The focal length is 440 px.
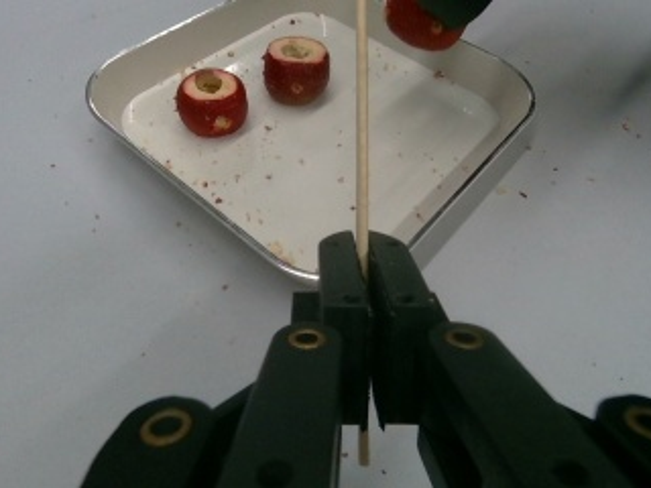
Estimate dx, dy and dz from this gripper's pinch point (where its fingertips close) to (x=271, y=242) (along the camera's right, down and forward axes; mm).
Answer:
(-25, -8, 45)

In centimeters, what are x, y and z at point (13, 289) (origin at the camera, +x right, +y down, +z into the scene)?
(-10.5, 1.5, 14.4)

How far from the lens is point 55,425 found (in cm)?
12.2

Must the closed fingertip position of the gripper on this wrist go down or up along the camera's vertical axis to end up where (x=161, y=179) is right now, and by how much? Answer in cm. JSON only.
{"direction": "up", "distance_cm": 3.3}

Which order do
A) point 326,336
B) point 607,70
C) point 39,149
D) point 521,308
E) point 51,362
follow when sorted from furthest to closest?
point 607,70, point 39,149, point 521,308, point 51,362, point 326,336

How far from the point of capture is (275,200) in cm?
17.0

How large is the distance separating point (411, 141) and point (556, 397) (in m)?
0.11

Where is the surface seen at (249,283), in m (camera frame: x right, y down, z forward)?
(-0.027, 0.014, 0.152)

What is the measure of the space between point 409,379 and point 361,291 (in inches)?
0.63

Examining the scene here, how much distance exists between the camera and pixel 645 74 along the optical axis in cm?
24.1

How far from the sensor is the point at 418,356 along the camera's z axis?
0.07 metres

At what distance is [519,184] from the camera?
0.620ft

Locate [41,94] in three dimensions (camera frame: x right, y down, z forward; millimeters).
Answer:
(-130, -69, 197)

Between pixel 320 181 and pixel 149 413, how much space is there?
0.428 ft

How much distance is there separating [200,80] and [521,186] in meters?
0.14

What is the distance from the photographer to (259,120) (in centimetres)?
19.3

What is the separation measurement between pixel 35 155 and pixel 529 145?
21.4 centimetres

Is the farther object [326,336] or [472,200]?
[472,200]

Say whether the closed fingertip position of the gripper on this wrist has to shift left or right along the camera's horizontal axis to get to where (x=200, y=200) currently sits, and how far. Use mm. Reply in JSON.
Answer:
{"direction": "left", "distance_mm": 48}

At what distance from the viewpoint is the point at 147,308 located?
0.14 meters

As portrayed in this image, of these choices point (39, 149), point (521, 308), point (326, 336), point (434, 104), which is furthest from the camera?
point (434, 104)

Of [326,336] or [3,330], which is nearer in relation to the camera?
[326,336]

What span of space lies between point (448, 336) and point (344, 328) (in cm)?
1.6

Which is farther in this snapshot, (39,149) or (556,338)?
(39,149)

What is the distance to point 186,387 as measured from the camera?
0.13 m

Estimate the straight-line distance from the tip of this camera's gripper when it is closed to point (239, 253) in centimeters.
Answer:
5.9

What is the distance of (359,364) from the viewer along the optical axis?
2.88 inches
